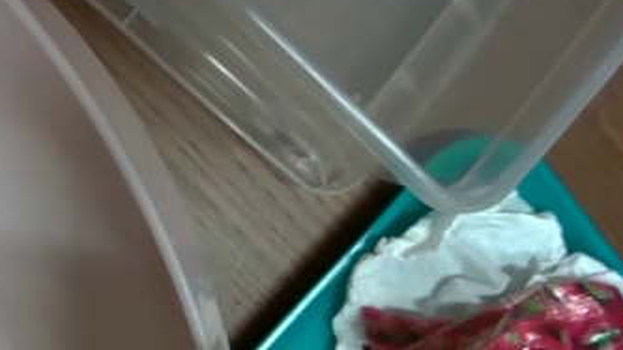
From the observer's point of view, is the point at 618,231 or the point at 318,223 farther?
the point at 618,231

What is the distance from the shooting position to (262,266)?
266mm

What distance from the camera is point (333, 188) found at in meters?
0.266

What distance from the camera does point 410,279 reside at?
0.278 meters

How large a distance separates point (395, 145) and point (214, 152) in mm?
109

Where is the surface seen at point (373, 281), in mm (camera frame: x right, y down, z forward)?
(26, 47, 269)

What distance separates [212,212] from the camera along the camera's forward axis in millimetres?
255

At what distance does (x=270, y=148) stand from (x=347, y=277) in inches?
2.64

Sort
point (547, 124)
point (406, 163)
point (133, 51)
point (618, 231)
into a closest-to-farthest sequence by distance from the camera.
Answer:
point (406, 163), point (547, 124), point (133, 51), point (618, 231)

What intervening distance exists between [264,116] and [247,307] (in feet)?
0.272

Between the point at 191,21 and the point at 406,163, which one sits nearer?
the point at 406,163

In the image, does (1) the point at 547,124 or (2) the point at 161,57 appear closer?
(1) the point at 547,124

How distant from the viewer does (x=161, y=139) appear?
246 millimetres

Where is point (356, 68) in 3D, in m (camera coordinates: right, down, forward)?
(0.018, -0.046, 0.273)

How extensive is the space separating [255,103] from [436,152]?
3.33 inches

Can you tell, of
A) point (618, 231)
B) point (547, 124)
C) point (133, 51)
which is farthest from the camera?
point (618, 231)

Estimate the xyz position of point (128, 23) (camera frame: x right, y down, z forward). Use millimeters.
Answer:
(-72, -59, 235)

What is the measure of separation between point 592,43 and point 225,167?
5.46 inches

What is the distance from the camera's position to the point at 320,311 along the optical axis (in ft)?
0.891

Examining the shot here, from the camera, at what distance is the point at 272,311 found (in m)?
0.268

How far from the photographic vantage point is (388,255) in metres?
0.266

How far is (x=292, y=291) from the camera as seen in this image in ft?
0.892

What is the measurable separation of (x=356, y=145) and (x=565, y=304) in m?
0.129
